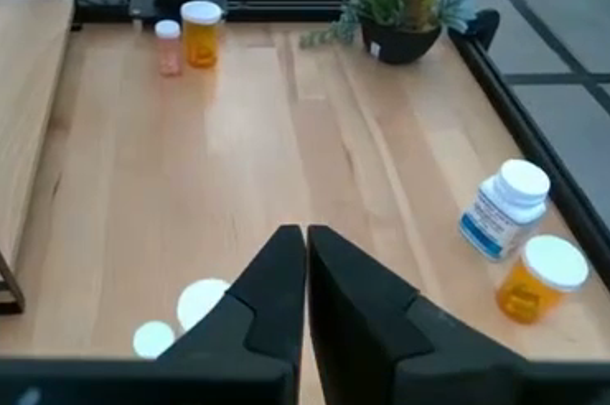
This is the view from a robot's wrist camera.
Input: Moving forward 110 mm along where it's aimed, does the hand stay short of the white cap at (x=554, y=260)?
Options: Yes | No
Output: Yes
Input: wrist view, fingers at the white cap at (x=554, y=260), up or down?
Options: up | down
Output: down
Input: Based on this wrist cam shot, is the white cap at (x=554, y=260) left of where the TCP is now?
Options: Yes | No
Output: No
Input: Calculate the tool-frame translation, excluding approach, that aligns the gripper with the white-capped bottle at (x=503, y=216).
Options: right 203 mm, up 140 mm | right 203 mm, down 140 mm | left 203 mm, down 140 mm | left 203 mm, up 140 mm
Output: right 203 mm, down 140 mm
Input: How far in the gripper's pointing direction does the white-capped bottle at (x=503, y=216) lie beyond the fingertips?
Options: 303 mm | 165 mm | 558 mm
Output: 303 mm
